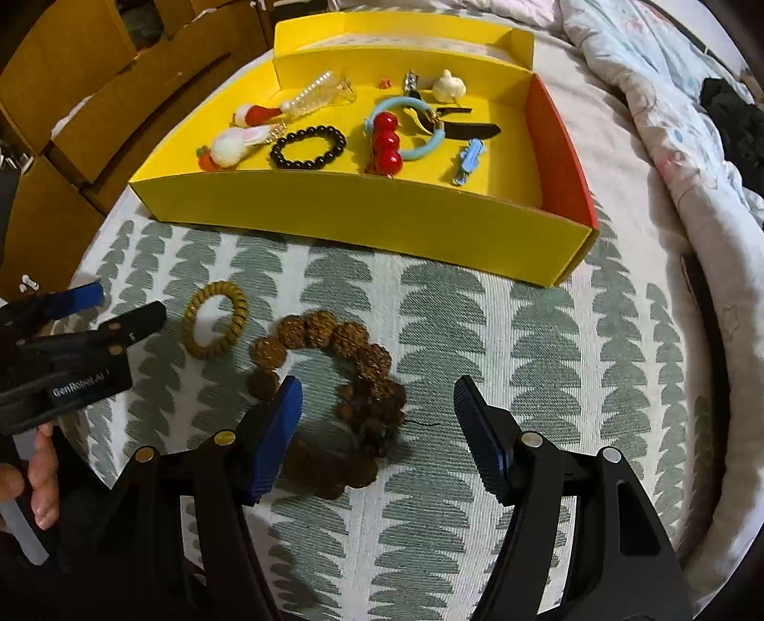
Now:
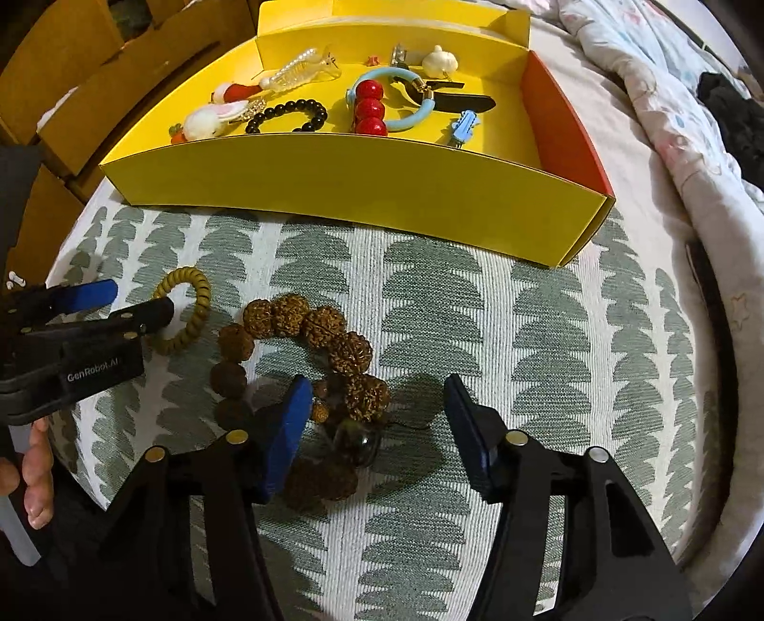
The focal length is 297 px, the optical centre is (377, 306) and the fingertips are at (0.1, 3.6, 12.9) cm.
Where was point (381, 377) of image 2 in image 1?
[398, 382]
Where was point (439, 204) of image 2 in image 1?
[448, 235]
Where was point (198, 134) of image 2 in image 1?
[226, 158]
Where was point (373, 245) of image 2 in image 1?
[391, 268]
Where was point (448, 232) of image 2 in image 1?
[455, 258]
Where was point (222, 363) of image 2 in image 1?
[256, 370]
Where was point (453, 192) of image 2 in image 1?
[459, 226]
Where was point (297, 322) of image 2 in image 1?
[327, 335]
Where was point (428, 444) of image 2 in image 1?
[438, 439]
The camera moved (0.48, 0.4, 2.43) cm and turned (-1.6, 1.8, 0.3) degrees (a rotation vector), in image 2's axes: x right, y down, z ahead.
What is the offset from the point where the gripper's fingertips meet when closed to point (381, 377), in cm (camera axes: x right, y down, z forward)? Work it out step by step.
Match in image 1: (398, 382)
Lens distortion: small
With the camera's turn undone = (398, 382) rotated by (1.6, -1.8, -0.3) degrees = (389, 373)
Disparity in x = 389 - 381 = 8 px, too small to triangulate
Estimated depth ~ 13.4 cm
Right of the camera = (x - centre x) * depth / focal length = (381 - 377) * 13.4 / 297 = 0.2 cm
Down from the camera = (y - centre y) * depth / focal length = (377 - 306) * 13.4 / 297 = 3.2 cm
Offset = (right, down, depth) - fingertips = (0.2, 3.2, 13.4) - (0.1, 3.6, 12.9) = (0.1, -0.4, 0.5) cm
Between the fingers? maybe
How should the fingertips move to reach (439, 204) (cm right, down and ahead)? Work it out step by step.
Match in image 1: (448, 235)
Lens distortion: too large to triangulate
Estimated depth ~ 12.5 cm
Right of the camera ~ 2.8 cm
Down from the camera ~ -4.6 cm
Offset = (right, down, depth) - fingertips = (2.8, -4.6, 12.5) - (0.1, 3.6, 12.9) = (2.7, -8.2, -0.4) cm
Between the fingers? no
